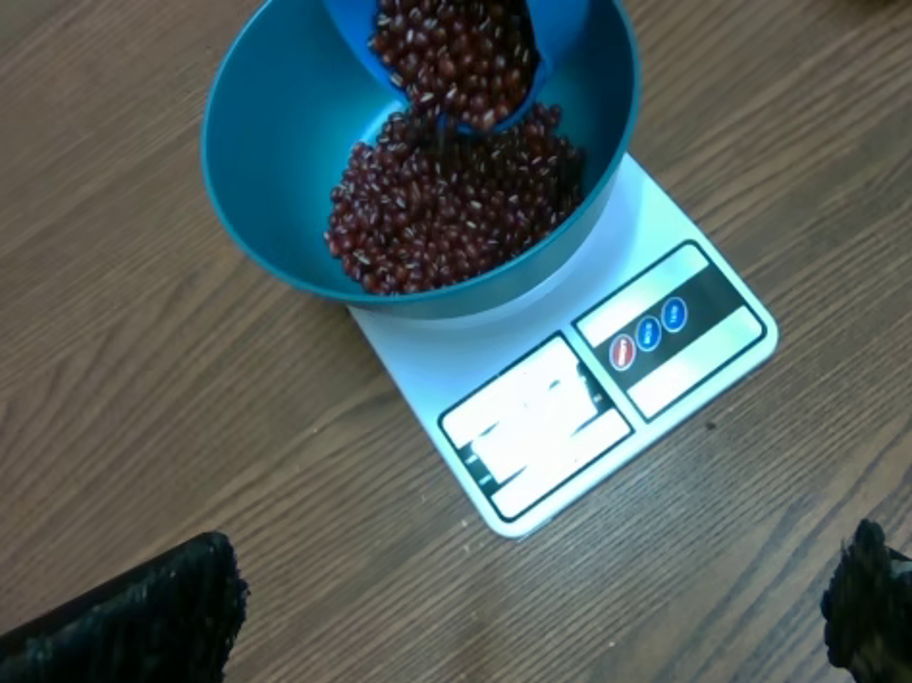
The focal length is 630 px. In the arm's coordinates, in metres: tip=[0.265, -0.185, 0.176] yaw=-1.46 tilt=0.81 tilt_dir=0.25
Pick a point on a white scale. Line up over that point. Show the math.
White scale: at (565, 375)
Where the gripper would land: (602, 575)
Gap right in the image ≈ -0.013 m
Gap up in the image ≈ 0.083 m
Image right, in the arm's axes = (cos(yaw), sin(yaw)) = (cos(-1.46), sin(-1.46)) = (0.111, -0.994)
Image up, in the arm's axes = (-sin(yaw), cos(yaw)) = (0.994, 0.111)
Move = gap right × image right + gap up × image up = -0.013 × (0.111, -0.994) + 0.083 × (0.994, 0.111) = (0.081, 0.022) m
New position = tip + move = (0.265, -0.185) + (0.081, 0.022) = (0.346, -0.163) m
Length of the move = √(0.081² + 0.022²) = 0.084 m
Lined up before the move (within 0.02 m)? 0.084 ≥ 0.02, so no
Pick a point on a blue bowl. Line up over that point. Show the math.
Blue bowl: at (299, 103)
Where the gripper would land: (602, 575)
Gap right in the image ≈ -0.126 m
Gap up in the image ≈ 0.195 m
Image right, in the arm's axes = (cos(yaw), sin(yaw)) = (cos(-1.46), sin(-1.46)) = (0.111, -0.994)
Image up, in the arm's axes = (-sin(yaw), cos(yaw)) = (0.994, 0.111)
Move = gap right × image right + gap up × image up = -0.126 × (0.111, -0.994) + 0.195 × (0.994, 0.111) = (0.180, 0.147) m
New position = tip + move = (0.265, -0.185) + (0.180, 0.147) = (0.445, -0.038) m
Length of the move = √(0.180² + 0.147²) = 0.232 m
Lined up before the move (within 0.02 m)? 0.232 ≥ 0.02, so no
